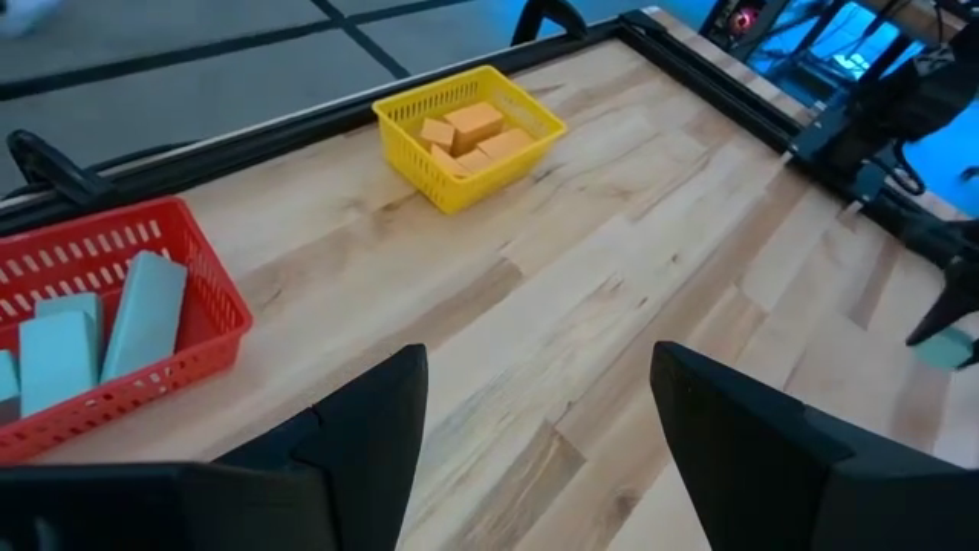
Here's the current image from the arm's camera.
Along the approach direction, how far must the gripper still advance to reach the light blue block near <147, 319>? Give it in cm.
17.4
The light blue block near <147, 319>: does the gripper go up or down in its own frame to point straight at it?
down
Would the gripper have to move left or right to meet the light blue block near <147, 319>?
left
